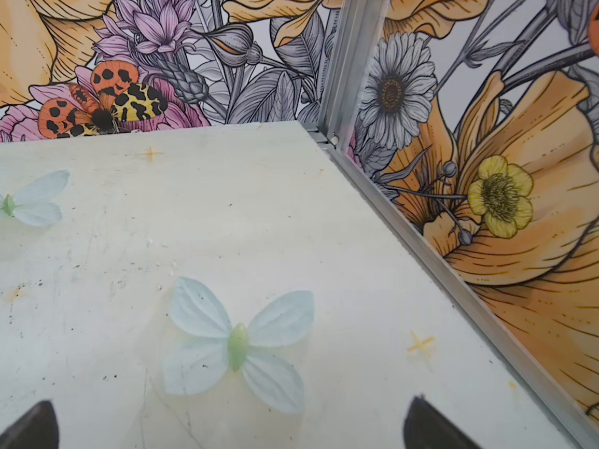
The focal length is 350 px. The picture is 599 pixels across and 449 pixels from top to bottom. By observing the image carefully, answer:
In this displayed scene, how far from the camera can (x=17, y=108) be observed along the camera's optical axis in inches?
13.44

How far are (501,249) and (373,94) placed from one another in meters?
0.23

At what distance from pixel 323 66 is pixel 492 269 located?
0.30 m

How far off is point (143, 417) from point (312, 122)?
0.43 m

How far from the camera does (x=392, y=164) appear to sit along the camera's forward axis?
45.3 cm

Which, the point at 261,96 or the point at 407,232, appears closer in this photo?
the point at 407,232

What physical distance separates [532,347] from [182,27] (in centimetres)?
44.1

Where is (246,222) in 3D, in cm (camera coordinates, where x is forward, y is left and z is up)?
(31.3, 5.0, 0.1)

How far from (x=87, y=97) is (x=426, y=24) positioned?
14.79 inches

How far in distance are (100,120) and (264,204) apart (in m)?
0.24

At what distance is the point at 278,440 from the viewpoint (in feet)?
0.62

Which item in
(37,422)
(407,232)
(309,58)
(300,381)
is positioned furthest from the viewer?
(309,58)

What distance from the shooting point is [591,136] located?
0.913ft

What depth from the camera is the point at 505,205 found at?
33.6 centimetres

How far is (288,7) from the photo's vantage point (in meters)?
0.41

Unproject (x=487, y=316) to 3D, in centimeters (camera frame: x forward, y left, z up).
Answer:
(35.0, -16.1, -7.6)

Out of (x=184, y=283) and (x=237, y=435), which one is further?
(x=184, y=283)

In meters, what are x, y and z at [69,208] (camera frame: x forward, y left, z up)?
(0.281, 0.207, 0.013)

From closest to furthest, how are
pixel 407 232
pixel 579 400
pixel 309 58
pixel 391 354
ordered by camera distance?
pixel 391 354 < pixel 579 400 < pixel 407 232 < pixel 309 58

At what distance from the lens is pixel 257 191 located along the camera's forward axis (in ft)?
1.14

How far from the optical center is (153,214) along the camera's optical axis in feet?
0.97

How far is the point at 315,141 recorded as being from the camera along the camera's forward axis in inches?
18.96

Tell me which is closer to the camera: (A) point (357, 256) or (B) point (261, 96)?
(A) point (357, 256)
